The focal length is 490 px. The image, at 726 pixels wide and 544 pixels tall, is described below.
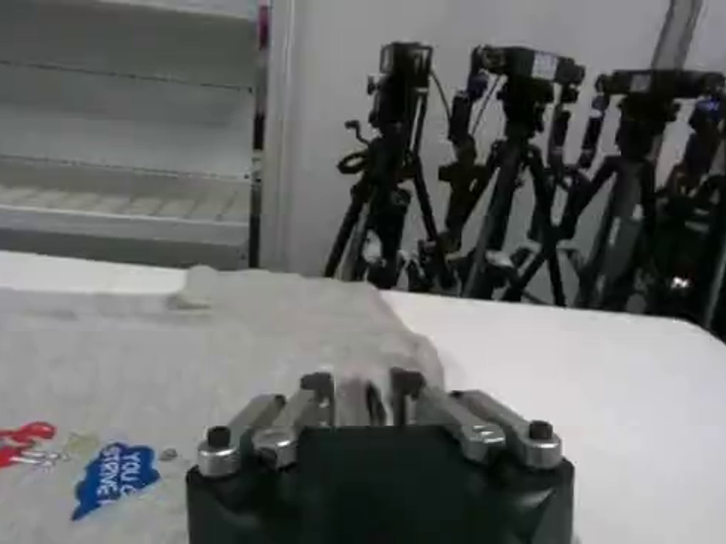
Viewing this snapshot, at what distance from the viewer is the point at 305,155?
4.256ft

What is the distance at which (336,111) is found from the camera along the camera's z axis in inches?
50.71

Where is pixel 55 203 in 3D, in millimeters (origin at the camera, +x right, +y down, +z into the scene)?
(-559, -125, 872)

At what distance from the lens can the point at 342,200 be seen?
1350 mm

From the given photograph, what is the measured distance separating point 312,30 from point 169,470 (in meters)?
1.235

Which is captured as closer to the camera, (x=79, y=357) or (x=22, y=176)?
(x=79, y=357)

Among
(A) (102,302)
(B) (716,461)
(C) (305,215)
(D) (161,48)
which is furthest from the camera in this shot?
(C) (305,215)

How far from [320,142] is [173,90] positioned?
37.5cm

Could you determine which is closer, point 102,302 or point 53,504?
point 53,504

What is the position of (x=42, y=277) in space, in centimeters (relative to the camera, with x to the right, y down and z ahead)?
(-29.2, 0.5, 43.6)

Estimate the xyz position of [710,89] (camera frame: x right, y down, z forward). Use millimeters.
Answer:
(629, -330, 899)

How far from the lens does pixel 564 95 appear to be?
1.090m

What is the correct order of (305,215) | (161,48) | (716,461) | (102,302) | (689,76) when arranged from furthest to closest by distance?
(305,215) > (161,48) > (689,76) > (102,302) > (716,461)

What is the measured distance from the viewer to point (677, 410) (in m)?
0.353

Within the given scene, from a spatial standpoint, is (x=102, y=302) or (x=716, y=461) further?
(x=102, y=302)

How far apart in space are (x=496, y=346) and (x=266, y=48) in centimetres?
52.3

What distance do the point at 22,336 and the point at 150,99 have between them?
92.0 centimetres

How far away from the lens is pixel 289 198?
1323 mm

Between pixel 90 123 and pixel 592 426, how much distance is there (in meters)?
1.198

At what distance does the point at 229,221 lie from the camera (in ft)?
2.899

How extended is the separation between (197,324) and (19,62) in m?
1.050

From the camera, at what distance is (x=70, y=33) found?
105.6cm

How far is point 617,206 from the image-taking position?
107.0cm
